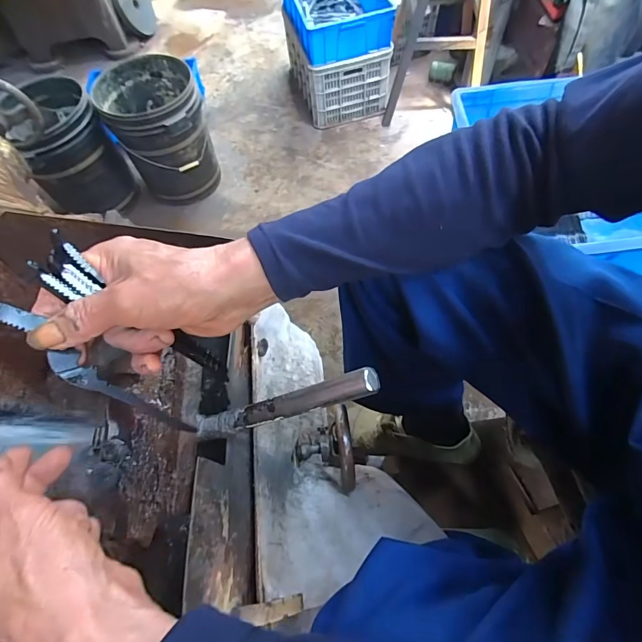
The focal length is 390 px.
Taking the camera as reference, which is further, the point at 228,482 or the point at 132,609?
the point at 228,482

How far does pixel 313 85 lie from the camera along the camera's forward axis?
1690mm

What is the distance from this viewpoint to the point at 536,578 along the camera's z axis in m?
0.274

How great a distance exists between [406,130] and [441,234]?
1832 millimetres

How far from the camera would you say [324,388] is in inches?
11.47

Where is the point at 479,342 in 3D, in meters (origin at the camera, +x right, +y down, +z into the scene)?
(0.141, 0.019, 0.346)

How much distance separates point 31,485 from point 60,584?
11.2cm

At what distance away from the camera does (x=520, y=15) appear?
5.091 feet

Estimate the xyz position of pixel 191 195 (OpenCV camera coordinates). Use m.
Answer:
(-0.578, -0.562, 1.732)

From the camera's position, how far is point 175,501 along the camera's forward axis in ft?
1.027

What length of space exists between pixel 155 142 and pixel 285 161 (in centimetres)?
58.2

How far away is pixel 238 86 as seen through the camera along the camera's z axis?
83.50 inches

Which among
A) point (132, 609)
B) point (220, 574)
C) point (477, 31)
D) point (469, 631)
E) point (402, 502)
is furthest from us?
point (477, 31)

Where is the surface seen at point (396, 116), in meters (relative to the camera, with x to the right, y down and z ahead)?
(0.370, -0.998, 1.892)

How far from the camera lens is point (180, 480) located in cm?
32.1

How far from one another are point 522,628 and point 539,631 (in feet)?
0.034

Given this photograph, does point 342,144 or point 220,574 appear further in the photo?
point 342,144

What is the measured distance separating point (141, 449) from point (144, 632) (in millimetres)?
174

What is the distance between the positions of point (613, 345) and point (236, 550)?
376mm

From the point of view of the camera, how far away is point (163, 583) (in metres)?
0.386

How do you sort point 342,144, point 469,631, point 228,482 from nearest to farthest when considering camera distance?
point 469,631 → point 228,482 → point 342,144

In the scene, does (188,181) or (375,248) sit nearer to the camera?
(375,248)

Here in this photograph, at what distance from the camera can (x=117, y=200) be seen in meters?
1.638
